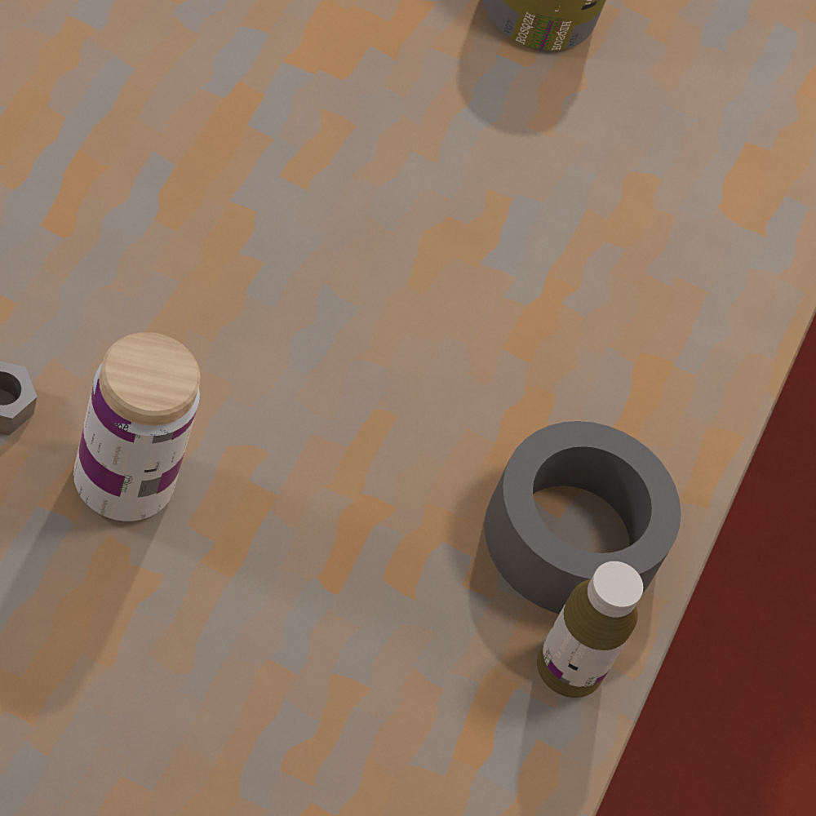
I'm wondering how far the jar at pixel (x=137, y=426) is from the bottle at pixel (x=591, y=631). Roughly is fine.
0.3 m.
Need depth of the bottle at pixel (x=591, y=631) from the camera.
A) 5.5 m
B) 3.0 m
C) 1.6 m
C
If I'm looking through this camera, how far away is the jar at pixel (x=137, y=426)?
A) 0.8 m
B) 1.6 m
B
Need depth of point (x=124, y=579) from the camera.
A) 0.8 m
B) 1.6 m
B
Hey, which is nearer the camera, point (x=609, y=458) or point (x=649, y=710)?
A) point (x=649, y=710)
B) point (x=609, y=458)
B
